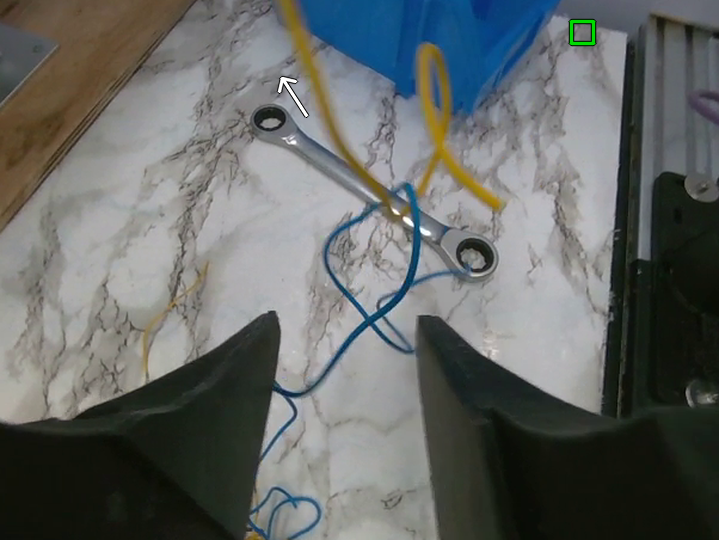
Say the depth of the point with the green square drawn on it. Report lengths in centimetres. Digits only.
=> 46.6
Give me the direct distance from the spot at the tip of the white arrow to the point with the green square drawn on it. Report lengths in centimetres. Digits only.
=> 30.7
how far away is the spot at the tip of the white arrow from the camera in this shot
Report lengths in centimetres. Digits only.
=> 41.8
